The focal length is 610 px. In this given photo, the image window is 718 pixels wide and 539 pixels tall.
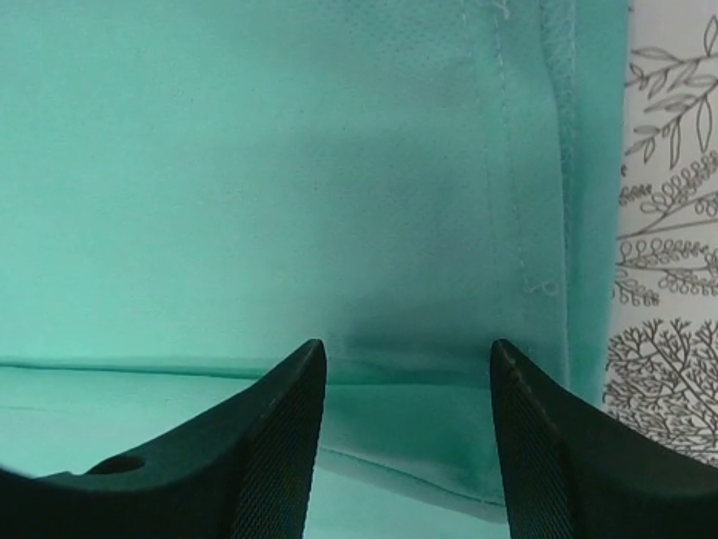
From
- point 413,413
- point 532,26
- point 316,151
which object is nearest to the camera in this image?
point 532,26

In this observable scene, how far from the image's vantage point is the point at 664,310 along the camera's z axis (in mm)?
132

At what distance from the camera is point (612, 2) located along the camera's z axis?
0.106 m

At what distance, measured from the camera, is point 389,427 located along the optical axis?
16.4cm

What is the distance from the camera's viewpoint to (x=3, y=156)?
0.521 ft

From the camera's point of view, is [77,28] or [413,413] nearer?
[77,28]

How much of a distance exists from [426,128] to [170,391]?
0.110 metres

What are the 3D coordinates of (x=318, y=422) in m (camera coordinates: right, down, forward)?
(-0.009, 0.035, 0.138)

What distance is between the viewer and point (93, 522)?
48mm

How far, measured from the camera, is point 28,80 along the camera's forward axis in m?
0.147

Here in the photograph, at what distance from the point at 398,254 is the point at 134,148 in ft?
0.220

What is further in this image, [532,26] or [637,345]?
[637,345]

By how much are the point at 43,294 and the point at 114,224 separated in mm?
37

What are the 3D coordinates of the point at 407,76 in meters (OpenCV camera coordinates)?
(0.010, -0.039, 0.123)

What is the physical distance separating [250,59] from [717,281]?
0.366 ft

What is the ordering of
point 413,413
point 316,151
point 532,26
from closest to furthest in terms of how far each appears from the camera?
point 532,26 → point 316,151 → point 413,413

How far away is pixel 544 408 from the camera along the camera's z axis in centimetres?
9.6

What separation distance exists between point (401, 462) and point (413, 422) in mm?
14

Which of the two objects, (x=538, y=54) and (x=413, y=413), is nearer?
(x=538, y=54)

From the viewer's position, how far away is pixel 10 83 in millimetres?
149

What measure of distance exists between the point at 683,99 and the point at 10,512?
0.396ft

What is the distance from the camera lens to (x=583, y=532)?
6.7cm

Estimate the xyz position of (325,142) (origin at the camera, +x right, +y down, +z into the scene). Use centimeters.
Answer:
(-0.7, -2.8, 13.4)
